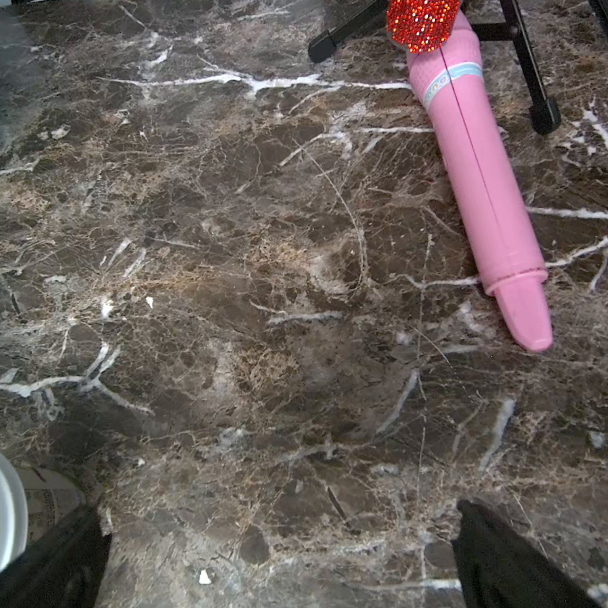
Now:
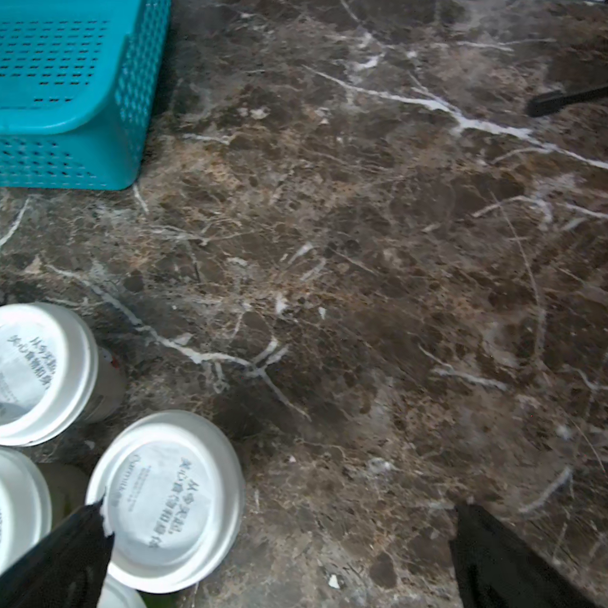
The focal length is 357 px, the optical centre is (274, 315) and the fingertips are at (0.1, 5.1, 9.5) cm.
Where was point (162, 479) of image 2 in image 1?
out of view
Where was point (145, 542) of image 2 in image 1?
out of view
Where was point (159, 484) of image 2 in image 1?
out of view
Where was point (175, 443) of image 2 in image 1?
out of view
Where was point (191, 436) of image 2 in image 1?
out of view
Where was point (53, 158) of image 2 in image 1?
out of view
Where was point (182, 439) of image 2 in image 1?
out of view
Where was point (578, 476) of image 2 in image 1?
[426, 375]
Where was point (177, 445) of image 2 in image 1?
out of view
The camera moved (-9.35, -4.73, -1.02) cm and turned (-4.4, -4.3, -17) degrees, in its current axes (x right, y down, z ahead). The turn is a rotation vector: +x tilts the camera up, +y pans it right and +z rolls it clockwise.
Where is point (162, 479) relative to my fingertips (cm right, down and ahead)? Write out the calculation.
In image 1: out of view, so can't triangulate
Depth ≈ 17.3 cm
Right of the camera ≈ -5.4 cm
Down from the camera ≈ 7.5 cm
From the fingertips = (right, down, depth) - fingertips = (-5.4, 7.5, 17.3) - (0.1, 5.1, 9.5) = (-5.5, 2.4, 7.8) cm
Between the fingers? no
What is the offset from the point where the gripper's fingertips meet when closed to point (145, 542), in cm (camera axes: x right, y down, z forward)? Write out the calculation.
In image 1: out of view, so can't triangulate
Depth ≈ 16.3 cm
Right of the camera ≈ -5.9 cm
Down from the camera ≈ 9.7 cm
From the fingertips = (right, down, depth) - fingertips = (-5.9, 9.7, 16.3) - (0.1, 5.1, 9.5) = (-6.0, 4.6, 6.8) cm
Between the fingers? no
